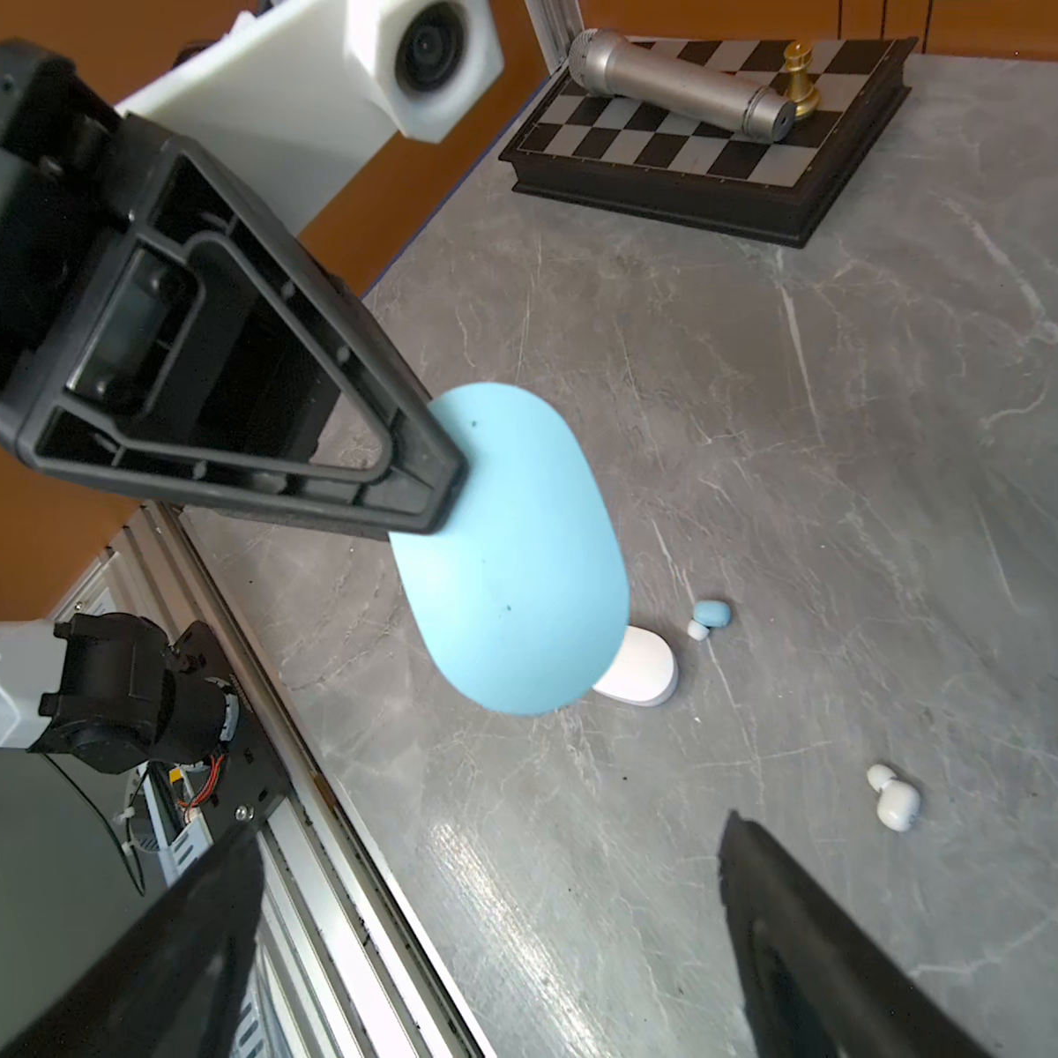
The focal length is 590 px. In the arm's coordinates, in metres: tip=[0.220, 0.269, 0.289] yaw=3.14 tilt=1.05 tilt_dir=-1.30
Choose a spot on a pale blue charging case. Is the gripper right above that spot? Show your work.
Pale blue charging case: at (520, 578)
Spot straight below the gripper: (721, 878)
Gap right in the picture ≈ 0.008 m, after correcting for the viewing angle (in raw pixels, the point is left of the landing spot)
Gap up in the picture ≈ 0.041 m
Picture right, in the arm's axes = (cos(yaw), sin(yaw)) = (cos(3.14), sin(3.14)) = (-1.000, 0.002)
Picture up, in the arm's axes = (-sin(yaw), cos(yaw)) = (-0.002, -1.000)
Move = gap right × picture right + gap up × picture up = 0.008 × (-1.000, 0.002) + 0.041 × (-0.002, -1.000) = (-0.008, -0.041) m
New position = tip + move = (0.220, 0.269) + (-0.008, -0.041) = (0.212, 0.228) m
Distance to move = √((-0.008)² + (-0.041)²) = 0.042 m
Lined up (within 0.02 m)? 0.042 ≥ 0.02, so no
